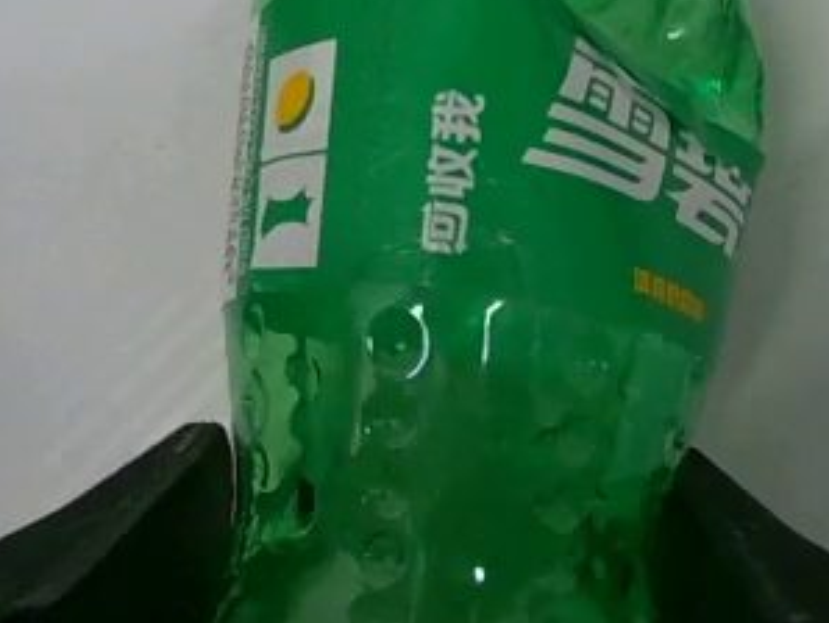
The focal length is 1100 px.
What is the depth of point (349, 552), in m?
0.108
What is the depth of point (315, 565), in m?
0.109
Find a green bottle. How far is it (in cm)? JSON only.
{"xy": [499, 159], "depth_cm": 10.4}
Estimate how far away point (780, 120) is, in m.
0.161
